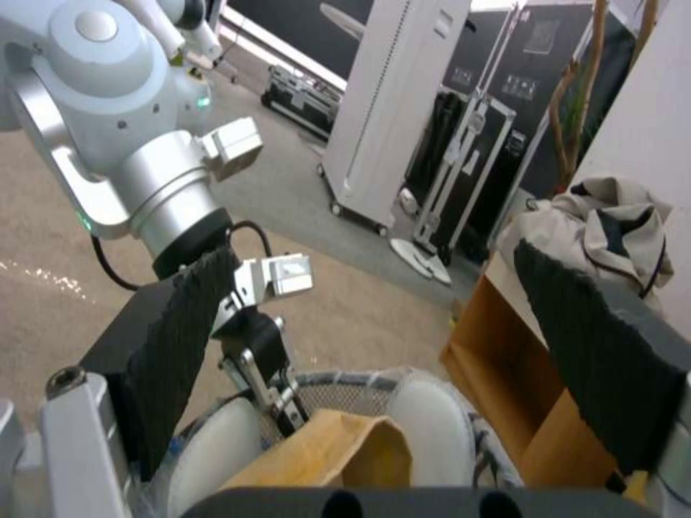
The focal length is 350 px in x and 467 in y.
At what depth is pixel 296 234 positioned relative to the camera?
4.704 ft

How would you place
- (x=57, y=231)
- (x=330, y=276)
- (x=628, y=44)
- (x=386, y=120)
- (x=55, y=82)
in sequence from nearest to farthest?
(x=55, y=82), (x=57, y=231), (x=330, y=276), (x=386, y=120), (x=628, y=44)

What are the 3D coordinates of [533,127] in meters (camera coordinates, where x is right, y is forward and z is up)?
(1.195, 2.196, 0.631)

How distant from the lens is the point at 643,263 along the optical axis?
0.78 meters

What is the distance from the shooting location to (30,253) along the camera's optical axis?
726mm

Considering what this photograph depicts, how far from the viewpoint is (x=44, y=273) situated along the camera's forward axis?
0.70 meters

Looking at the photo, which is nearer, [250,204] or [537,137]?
[250,204]

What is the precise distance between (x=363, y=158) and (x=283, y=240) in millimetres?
621

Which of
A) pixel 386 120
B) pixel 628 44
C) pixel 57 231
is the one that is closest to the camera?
pixel 57 231

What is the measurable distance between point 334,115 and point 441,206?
1477mm

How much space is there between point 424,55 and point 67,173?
1654 millimetres

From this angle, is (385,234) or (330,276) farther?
(385,234)

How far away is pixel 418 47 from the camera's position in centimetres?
162.8

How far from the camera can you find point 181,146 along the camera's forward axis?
0.934 feet

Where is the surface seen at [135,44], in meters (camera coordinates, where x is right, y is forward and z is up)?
(-0.160, 0.266, 0.124)

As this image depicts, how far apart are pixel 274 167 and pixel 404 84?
0.78m

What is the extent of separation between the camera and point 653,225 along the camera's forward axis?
808mm

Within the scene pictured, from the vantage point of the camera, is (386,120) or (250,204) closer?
(250,204)

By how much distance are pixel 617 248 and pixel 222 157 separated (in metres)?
0.89

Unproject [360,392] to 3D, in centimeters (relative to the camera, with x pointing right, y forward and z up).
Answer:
(1.4, 32.1, -9.1)

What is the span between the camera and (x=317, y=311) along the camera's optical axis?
108.1 cm

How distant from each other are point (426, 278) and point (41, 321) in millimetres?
1520

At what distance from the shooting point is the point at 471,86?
9.609ft
